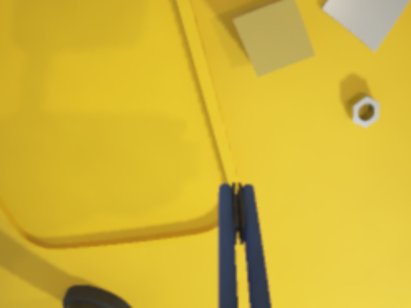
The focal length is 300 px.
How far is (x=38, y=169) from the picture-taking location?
21.9cm

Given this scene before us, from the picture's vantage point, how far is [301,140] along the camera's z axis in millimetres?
197

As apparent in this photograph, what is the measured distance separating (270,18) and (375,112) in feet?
0.320

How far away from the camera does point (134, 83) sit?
181 millimetres

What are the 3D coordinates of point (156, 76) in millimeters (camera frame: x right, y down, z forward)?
(-30, -47, 178)

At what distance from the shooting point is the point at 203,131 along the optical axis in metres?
0.195

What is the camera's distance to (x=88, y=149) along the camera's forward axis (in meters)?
0.207

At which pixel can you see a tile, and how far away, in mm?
(365, 2), 145 mm

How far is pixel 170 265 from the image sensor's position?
270 millimetres

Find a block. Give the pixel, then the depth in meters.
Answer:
[274, 35], 0.135 meters

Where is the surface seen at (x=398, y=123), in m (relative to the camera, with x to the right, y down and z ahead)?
(0.141, -0.022, 0.185)

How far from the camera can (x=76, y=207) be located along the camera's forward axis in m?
0.236

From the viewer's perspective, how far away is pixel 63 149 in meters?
0.208

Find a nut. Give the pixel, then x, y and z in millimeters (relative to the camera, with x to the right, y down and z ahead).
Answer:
(368, 113), at (111, -27, 180)
